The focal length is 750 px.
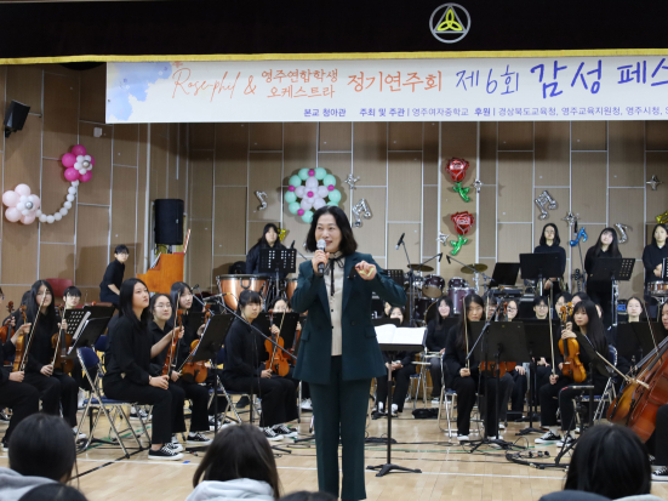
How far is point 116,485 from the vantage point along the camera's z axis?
4.63 m

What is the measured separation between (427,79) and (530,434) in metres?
4.05

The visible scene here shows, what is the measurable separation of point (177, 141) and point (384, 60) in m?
5.63

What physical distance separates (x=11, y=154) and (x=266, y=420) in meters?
6.32

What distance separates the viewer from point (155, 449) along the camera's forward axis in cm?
555

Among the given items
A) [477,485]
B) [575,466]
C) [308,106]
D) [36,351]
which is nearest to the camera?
[575,466]

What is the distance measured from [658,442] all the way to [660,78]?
4670 millimetres

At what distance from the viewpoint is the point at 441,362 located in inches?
294

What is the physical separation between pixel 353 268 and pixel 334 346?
0.36 m

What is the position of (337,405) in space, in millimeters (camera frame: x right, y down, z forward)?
(17, 708, 3404)

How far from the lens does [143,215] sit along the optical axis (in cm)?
1187

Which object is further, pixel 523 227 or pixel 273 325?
pixel 523 227

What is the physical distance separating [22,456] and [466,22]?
7506mm

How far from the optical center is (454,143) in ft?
42.1

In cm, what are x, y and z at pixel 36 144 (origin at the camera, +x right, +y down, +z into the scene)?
(-428, -152, 1079)

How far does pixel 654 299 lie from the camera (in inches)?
401

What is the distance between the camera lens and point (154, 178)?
40.2ft

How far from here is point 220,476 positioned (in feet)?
6.31

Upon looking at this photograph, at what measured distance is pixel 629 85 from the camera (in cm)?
817

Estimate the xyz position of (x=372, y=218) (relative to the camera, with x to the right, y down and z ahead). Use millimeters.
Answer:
(673, -547, 12933)

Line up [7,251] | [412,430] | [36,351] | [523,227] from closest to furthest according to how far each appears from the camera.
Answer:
[36,351], [412,430], [7,251], [523,227]

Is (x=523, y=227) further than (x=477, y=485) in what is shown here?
Yes
